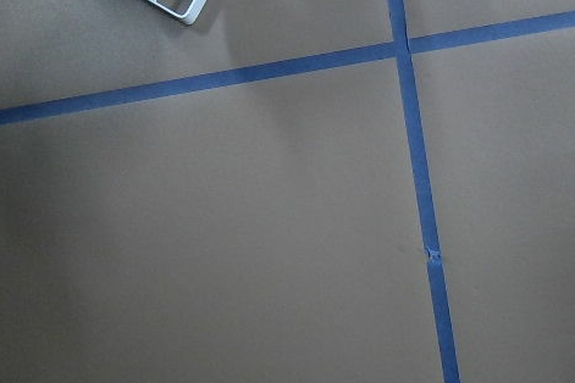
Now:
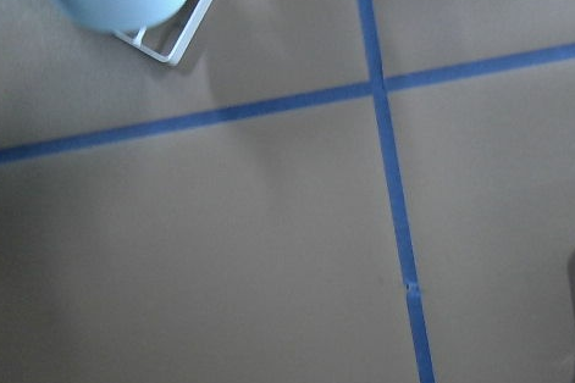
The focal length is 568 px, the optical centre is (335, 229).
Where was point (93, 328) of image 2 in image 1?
[105, 294]
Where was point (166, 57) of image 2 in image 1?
[182, 15]
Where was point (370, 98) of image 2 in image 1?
[394, 59]
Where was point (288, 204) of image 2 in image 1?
[307, 168]
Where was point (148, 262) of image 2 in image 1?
[162, 227]
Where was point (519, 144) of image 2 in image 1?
[547, 109]
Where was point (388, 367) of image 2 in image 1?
[408, 338]
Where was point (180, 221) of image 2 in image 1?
[195, 185]
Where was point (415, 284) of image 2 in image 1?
[437, 252]
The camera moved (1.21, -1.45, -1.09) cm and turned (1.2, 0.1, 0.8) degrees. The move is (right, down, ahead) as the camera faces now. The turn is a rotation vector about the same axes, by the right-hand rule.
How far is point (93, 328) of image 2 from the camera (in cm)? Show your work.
Match in image 1: (105, 294)
Lens distortion: small
Without the rotation = (105, 294) rotated by (-1.2, -0.1, -0.8) degrees = (104, 309)
Disparity in y = 309 − 328 = -19 px
Pixels from centre = 309 − 229 = 80 px
Depth = (focal length × move down − pixels from centre × move ahead) ÷ disparity = (568 × (-1.45) − 80 × (-1.09)) ÷ (-19) = (-823.6 − (-87.2)) ÷ (-19) = -736.4 ÷ (-19) = 38.8 cm
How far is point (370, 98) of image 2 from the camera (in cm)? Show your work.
Match in image 1: (394, 59)
Lens distortion: small
Without the rotation = (394, 59) rotated by (-1.2, -0.1, -0.8) degrees = (390, 71)
Disparity in y = 71 − 98 = -27 px
Pixels from centre = 71 − 229 = -158 px
Depth = (focal length × move down − pixels from centre × move ahead) ÷ disparity = (568 × (-1.45) − (-158) × (-1.09)) ÷ (-27) = (-823.6 − 172.22) ÷ (-27) = -995.82 ÷ (-27) = 36.9 cm
